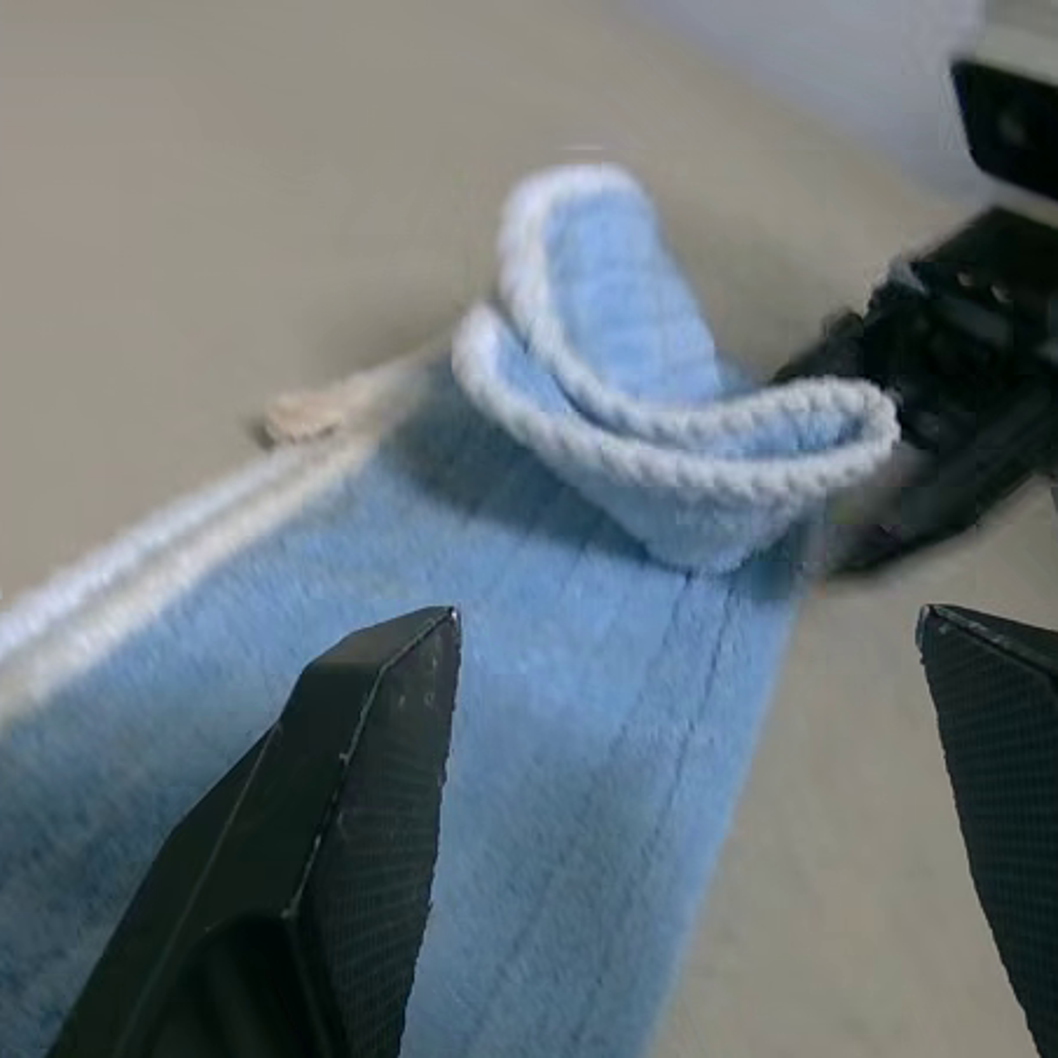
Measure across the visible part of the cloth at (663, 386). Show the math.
True span: about 8.0 cm
Edges: (499, 246), (810, 512)
Span in pixels = sqrt((810 - 499)^2 + (512 - 246)^2) = 409 px
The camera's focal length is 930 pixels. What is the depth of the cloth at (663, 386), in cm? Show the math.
Distance = focal length * true span / span in pixels = 930 * 8.0 / 409 = 18.2 cm
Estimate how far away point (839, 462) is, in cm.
17.6
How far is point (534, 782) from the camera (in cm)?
15.2
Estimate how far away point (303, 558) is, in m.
0.166
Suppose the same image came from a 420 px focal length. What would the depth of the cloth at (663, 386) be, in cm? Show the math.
Distance = focal length * true span / span in pixels = 420 * 8.0 / 409 = 8.2 cm
